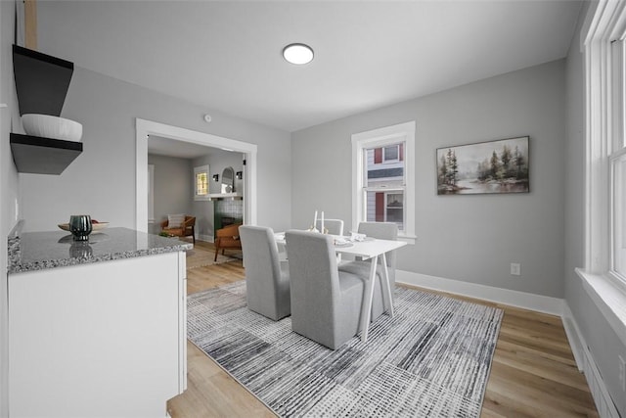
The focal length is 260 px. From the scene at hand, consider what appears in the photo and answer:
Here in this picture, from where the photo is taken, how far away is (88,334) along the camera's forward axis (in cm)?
100

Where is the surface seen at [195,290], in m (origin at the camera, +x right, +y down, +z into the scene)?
(-1.47, 1.01, 3.23)

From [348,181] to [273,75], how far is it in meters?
1.88

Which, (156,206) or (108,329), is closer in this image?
(108,329)

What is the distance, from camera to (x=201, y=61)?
8.18 ft

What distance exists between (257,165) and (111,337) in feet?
11.4

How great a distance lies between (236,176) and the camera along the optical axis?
21.1ft

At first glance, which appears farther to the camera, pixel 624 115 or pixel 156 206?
pixel 156 206

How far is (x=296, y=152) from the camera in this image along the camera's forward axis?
4750 millimetres

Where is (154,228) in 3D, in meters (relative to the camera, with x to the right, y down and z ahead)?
(-4.49, 0.55, 7.32)

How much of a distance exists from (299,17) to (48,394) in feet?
7.99

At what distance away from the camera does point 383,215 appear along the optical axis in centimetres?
380

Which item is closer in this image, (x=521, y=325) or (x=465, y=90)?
(x=521, y=325)

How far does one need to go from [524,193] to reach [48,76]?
3.65m

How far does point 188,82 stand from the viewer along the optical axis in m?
2.90

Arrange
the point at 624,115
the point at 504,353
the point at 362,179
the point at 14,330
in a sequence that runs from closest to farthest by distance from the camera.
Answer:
the point at 14,330
the point at 624,115
the point at 504,353
the point at 362,179

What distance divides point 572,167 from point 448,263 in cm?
150

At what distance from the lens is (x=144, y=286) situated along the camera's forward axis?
1142 mm

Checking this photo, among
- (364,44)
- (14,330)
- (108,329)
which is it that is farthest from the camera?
(364,44)

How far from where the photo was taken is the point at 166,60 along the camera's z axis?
2.47 metres

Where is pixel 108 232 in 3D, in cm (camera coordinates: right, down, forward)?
(-142, 16, 179)

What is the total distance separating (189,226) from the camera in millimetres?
6629

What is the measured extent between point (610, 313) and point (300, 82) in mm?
2962
